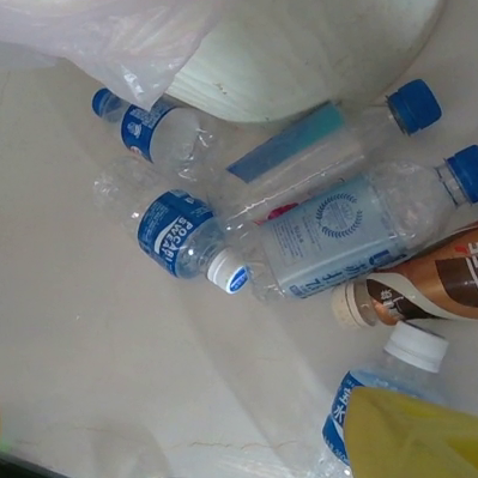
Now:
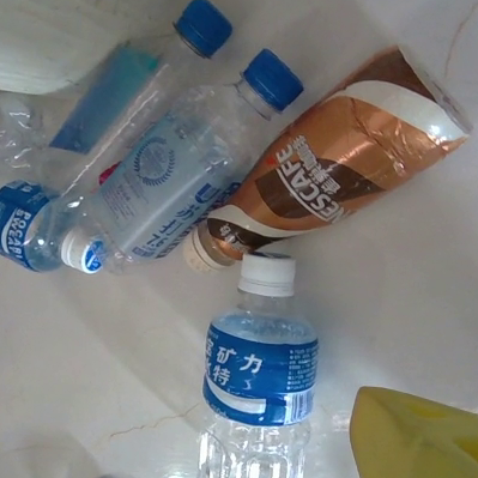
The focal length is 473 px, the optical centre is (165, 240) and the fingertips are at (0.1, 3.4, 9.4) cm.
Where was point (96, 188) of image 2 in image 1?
[264, 221]
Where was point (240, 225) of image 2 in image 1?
[403, 295]
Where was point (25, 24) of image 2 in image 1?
[275, 70]
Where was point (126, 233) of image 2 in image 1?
[289, 270]
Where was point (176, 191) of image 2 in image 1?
[353, 247]
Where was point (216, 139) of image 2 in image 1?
[408, 213]
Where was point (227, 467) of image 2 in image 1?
out of view
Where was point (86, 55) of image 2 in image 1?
[297, 103]
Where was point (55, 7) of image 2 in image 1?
[306, 62]
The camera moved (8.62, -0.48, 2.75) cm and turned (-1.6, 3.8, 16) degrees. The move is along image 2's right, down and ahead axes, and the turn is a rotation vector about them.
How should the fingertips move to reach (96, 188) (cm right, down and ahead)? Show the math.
In image 1: (264, 221)
Lens distortion: small
Without the rotation = (264, 221) rotated by (1.6, -3.8, -16) degrees = (221, 186)
Shift in x = 221 - 96 = 125 px
Pixels from centre = 221 - 165 = 56 px
Depth = (focal length · move right - pixels from centre · move ahead) / shift = (473 · 8.62 - 56 · 2.75) / 125 = (4077.26 - 154) / 125 = 3923.26 / 125 = 31.4 cm
Right of the camera = (x - centre x) · depth / focal length = (96 - 165) · 31.4 / 473 = -4.6 cm
Down from the camera = (y - centre y) · depth / focal length = (188 - 240) · 31.4 / 473 = -3.5 cm
Offset = (right, down, depth) - fingertips = (-4.6, -3.5, 31.4) - (0.1, 3.4, 9.4) = (-4.7, -6.9, 22.0) cm
Is that point where the fingertips would close? no
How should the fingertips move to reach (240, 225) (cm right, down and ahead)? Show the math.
In image 1: (403, 295)
Lens distortion: small
Without the rotation = (403, 295) rotated by (1.6, -3.8, -16) degrees = (369, 219)
Shift in x = 369 - 240 = 129 px
Pixels from centre = 369 - 165 = 204 px
Depth = (focal length · move right - pixels from centre · move ahead) / shift = (473 · 8.62 - 204 · 2.75) / 129 = (4077.26 - 561) / 129 = 3516.26 / 129 = 27.3 cm
Right of the camera = (x - centre x) · depth / focal length = (240 - 165) · 27.3 / 473 = 4.3 cm
Down from the camera = (y - centre y) · depth / focal length = (225 - 240) · 27.3 / 473 = -0.9 cm
Offset = (right, down, depth) - fingertips = (4.3, -0.9, 27.3) - (0.1, 3.4, 9.4) = (4.2, -4.3, 17.9) cm
Is that point where the fingertips would close? no
